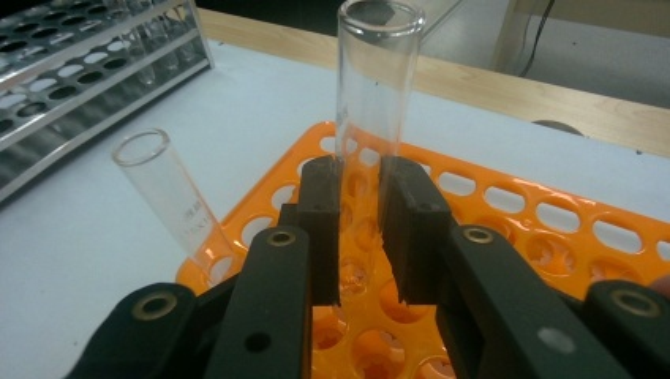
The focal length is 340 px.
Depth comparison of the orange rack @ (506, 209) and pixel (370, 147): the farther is the orange rack @ (506, 209).
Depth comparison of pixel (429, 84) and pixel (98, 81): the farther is pixel (429, 84).
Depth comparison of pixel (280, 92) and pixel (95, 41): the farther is pixel (280, 92).
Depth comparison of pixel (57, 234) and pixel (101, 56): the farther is pixel (101, 56).
